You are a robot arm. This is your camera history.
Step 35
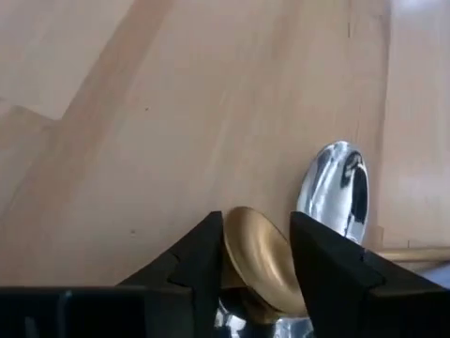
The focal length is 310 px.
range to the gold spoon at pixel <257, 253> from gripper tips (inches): 0.8
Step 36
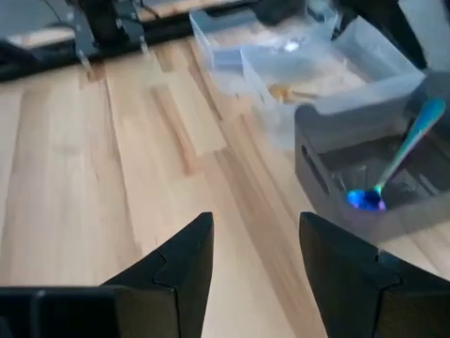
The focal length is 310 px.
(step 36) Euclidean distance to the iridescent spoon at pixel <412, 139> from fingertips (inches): 11.8
